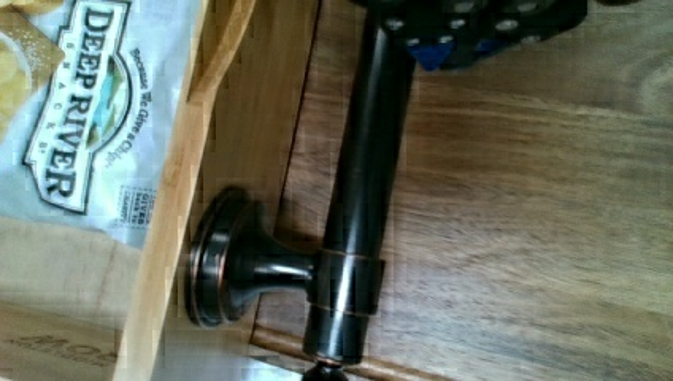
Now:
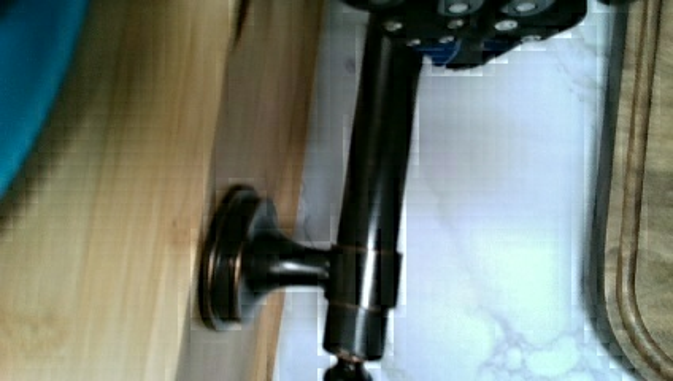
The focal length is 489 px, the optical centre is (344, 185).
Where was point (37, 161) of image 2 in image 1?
out of view
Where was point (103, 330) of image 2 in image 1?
out of view
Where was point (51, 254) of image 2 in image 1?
out of view
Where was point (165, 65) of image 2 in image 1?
out of view
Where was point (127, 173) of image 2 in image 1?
out of view
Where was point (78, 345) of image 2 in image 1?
out of view
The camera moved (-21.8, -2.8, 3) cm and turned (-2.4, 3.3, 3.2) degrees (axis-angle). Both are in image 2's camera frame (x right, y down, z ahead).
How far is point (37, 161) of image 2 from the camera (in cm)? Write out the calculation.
Match in image 1: out of view, so can't triangulate
Estimated depth ≈ 12.5 cm
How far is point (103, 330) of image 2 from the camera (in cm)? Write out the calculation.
Match in image 1: out of view, so can't triangulate
Estimated depth ≈ 12.0 cm
